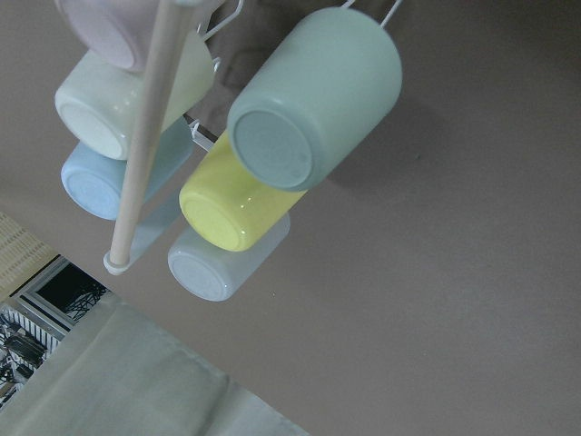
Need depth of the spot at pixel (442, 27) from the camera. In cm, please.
Looks like 28.6 centimetres.
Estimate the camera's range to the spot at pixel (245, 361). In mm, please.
It's 725 millimetres away.
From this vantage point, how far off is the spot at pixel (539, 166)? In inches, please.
Roughly 12.4 inches from the viewpoint.
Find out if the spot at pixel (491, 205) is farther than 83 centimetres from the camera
no
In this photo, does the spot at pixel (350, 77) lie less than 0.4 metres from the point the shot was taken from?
yes
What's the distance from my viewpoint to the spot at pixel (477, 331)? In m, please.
It's 0.447 metres away.
